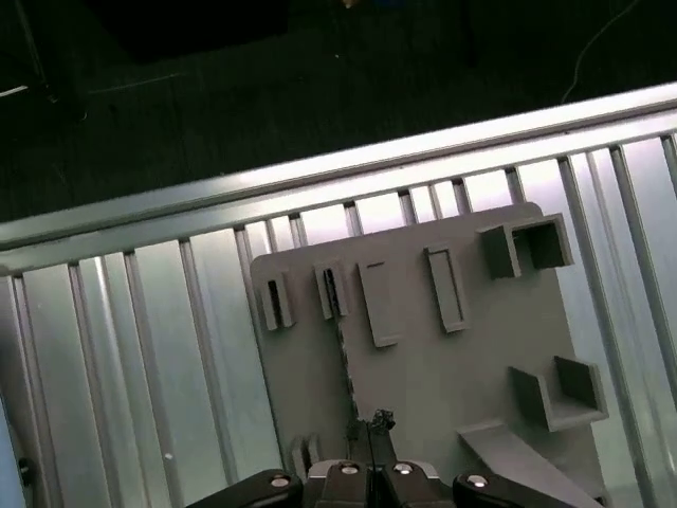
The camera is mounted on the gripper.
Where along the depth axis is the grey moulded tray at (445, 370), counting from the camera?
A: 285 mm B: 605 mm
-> A
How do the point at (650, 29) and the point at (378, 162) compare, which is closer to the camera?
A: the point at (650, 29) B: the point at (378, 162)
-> B
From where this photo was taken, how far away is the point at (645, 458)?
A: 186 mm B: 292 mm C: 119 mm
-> B
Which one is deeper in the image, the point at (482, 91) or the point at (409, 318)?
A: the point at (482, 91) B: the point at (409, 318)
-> A
